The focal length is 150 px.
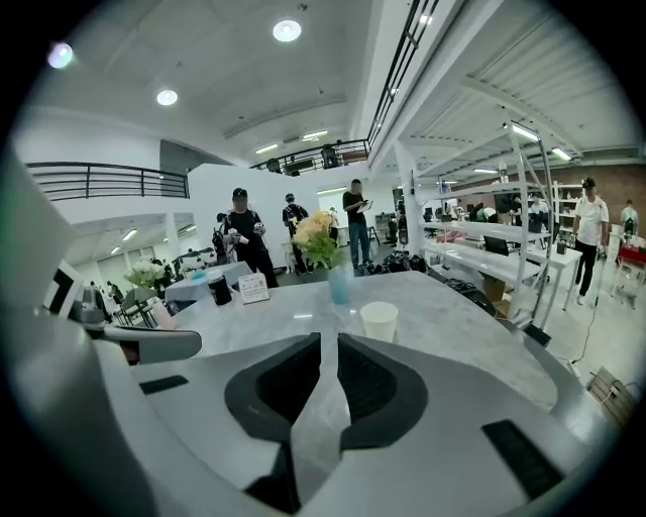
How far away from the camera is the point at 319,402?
188 millimetres

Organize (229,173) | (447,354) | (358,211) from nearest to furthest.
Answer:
(447,354) → (358,211) → (229,173)

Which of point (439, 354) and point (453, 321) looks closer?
point (439, 354)

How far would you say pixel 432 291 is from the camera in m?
0.428

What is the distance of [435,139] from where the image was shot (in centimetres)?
246.0

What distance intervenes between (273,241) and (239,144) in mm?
5058

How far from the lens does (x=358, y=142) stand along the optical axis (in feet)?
14.908

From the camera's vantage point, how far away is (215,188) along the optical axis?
336.0cm

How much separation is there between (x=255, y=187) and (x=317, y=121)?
401.5 centimetres

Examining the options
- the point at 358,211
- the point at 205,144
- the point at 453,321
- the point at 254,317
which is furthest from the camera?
the point at 205,144

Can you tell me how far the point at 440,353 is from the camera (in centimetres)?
21.9

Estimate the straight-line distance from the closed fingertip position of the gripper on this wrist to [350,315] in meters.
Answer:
0.327

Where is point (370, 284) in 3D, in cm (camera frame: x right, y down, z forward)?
(17.1, 9.0, 57.9)

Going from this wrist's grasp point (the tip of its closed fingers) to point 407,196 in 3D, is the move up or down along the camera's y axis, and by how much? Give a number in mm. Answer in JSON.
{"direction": "up", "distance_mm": 1232}

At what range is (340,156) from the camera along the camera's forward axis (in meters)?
4.671

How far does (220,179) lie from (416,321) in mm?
4902

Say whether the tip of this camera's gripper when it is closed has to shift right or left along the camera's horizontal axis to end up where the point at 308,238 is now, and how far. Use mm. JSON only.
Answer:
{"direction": "left", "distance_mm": 46}

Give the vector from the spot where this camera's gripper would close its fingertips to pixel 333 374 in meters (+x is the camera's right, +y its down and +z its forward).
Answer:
(0.019, 0.152, 0.133)

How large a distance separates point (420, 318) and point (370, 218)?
5477 millimetres

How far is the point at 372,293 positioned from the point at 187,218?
5.634m

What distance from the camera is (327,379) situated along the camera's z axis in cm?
23.1

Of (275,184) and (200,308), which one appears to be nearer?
(200,308)

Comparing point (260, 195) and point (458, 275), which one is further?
point (260, 195)

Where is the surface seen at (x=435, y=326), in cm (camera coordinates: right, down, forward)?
(24.6, 14.9, 28.8)

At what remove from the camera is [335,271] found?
1.495 ft

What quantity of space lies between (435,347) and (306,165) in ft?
19.032

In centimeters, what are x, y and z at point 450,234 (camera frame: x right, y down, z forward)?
(251.2, -53.8, 258.2)
